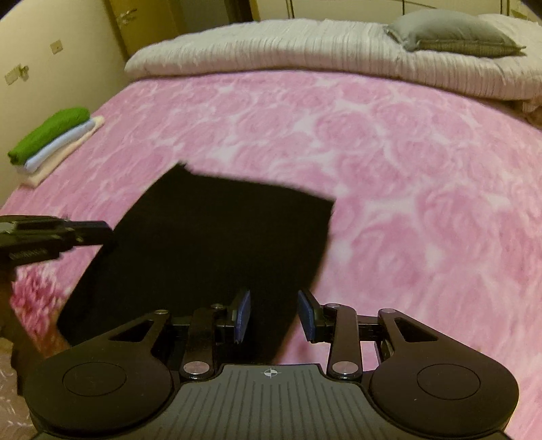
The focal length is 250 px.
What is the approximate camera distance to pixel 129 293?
0.193 metres

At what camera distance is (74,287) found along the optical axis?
0.733 feet

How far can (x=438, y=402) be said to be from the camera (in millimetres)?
38

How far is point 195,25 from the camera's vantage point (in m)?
1.588

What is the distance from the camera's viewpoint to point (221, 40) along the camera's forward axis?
2.200 ft

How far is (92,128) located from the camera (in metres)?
0.580

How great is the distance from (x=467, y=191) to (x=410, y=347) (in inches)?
11.69

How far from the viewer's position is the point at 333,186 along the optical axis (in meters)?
0.280

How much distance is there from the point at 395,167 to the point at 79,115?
0.848 m

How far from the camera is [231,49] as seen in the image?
649 mm

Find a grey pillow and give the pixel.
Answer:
(450,32)

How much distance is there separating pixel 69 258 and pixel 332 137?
0.408 meters

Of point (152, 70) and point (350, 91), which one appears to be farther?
point (152, 70)

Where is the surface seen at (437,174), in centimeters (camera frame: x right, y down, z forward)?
(22.0, -8.1, 27.6)

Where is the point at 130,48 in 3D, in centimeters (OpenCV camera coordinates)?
(-105.1, -138.9, 126.3)

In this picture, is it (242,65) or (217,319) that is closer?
(217,319)

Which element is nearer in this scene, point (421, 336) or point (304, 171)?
point (421, 336)

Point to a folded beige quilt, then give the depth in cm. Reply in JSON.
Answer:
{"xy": [305, 47], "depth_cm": 57.5}

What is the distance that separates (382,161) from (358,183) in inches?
2.34
